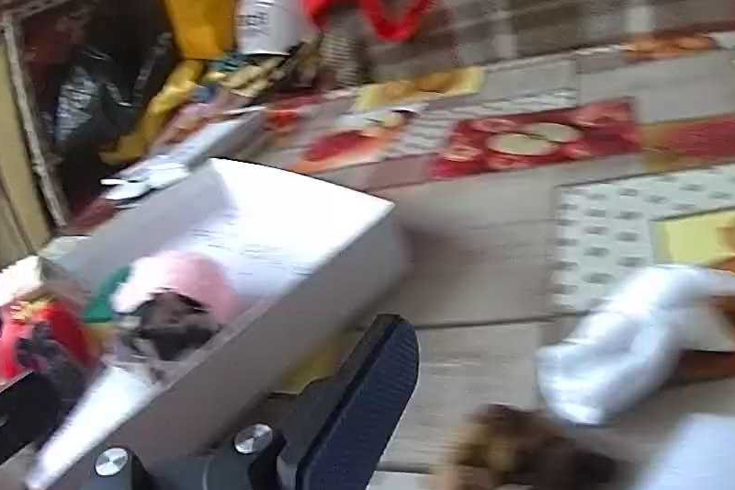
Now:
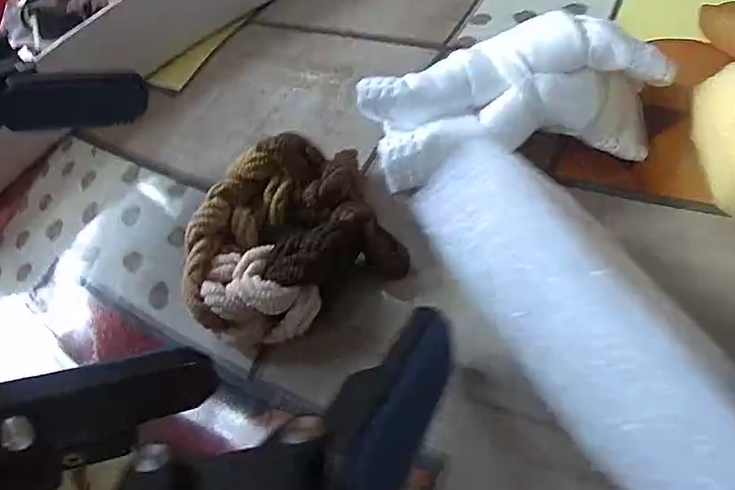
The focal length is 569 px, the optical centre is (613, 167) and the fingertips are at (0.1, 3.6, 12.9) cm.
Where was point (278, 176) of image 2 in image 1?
[496, 437]
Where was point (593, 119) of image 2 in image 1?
[706, 333]
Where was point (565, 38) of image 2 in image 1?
[677, 282]
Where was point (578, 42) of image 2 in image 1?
[688, 283]
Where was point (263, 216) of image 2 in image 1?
[497, 467]
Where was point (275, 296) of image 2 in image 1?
out of view
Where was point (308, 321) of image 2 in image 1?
out of view
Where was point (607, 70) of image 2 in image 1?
[709, 296]
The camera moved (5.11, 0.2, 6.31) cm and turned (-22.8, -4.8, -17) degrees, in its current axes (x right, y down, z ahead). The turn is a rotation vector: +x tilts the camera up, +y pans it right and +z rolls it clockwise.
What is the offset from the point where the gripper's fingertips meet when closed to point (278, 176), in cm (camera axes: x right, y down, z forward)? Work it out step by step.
Same point in image 1: (496, 437)
Lens distortion: too large to triangulate
Depth by eye ≈ 13.0 cm
Right of the camera ≈ -8.7 cm
Down from the camera ≈ 0.2 cm
Offset = (right, down, depth) - fingertips = (-8.7, 0.2, 13.0) - (0.1, 3.6, 12.9) = (-8.8, -3.4, 0.1) cm
Between the fingers? no
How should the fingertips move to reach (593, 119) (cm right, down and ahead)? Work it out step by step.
Same point in image 1: (706, 333)
Lens distortion: small
Corrected for the turn = (706, 333) rotated by (22.8, 4.8, 17) degrees = (732, 132)
Disparity in x = 732 - 593 = 139 px
Pixels from centre = 732 - 613 = 119 px
Depth = (focal length · move right - pixels from centre · move ahead) / disparity = (569 · 5.11 - 119 · 6.31) / 139 = (2907.59 - 750.89) / 139 = 2156.7 / 139 = 15.5 cm
Right of the camera = (x - centre x) · depth / focal length = (593 - 613) · 15.5 / 569 = -0.5 cm
Down from the camera = (y - centre y) · depth / focal length = (119 - 167) · 15.5 / 569 = -1.3 cm
Offset = (right, down, depth) - fingertips = (-0.5, -1.3, 15.5) - (0.1, 3.6, 12.9) = (-0.6, -4.9, 2.6) cm
Between the fingers? no
